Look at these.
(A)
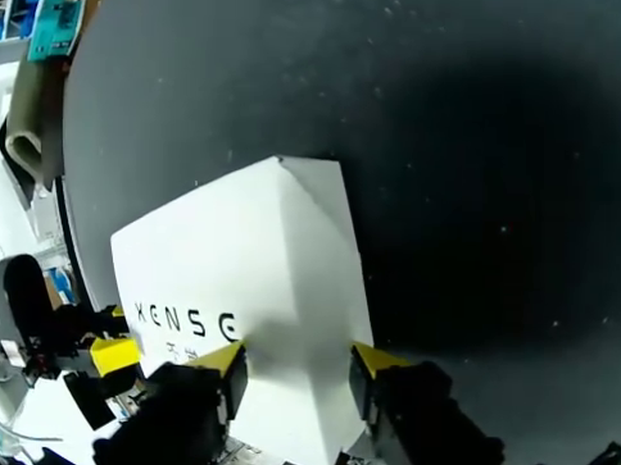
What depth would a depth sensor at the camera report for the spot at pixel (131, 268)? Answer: 6.3 in
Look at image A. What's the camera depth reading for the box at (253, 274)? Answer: 3.7 in
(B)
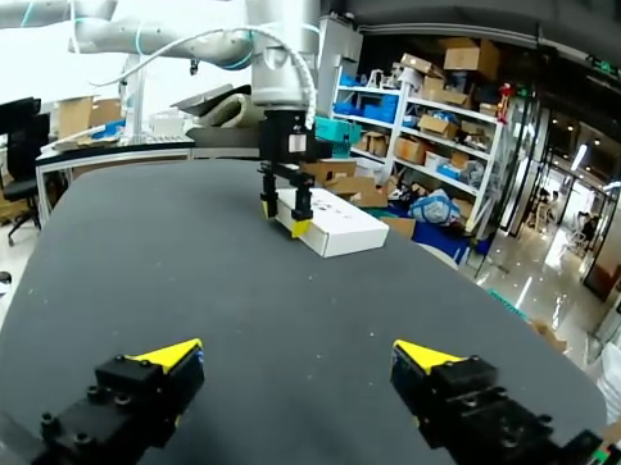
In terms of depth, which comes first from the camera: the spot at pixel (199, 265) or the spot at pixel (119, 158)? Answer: The spot at pixel (199, 265)
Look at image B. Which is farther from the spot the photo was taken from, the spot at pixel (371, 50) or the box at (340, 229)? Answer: The spot at pixel (371, 50)
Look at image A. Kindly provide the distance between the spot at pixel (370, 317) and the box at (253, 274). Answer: 2.6 in
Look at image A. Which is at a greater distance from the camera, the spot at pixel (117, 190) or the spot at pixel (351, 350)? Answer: The spot at pixel (117, 190)
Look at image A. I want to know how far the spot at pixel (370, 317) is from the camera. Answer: 5.0 in
